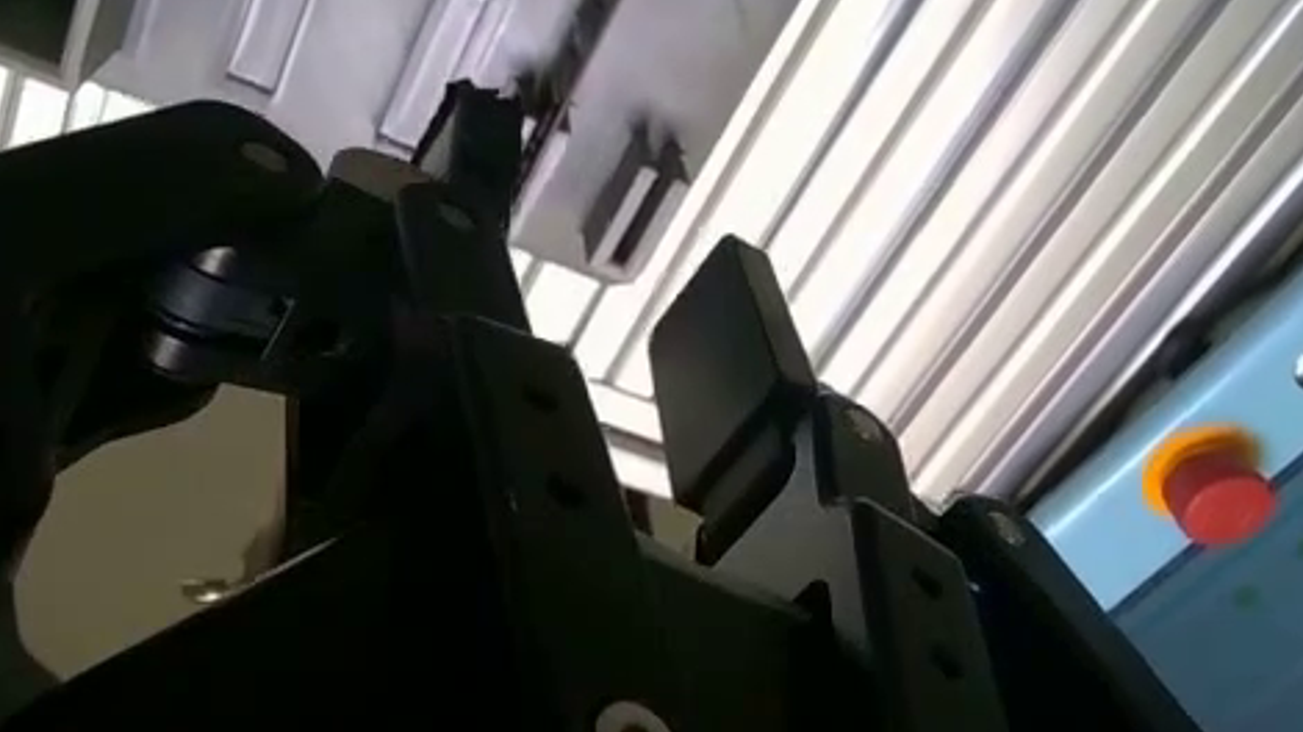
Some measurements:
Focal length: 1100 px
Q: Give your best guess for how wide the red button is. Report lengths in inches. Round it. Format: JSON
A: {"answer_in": 1}
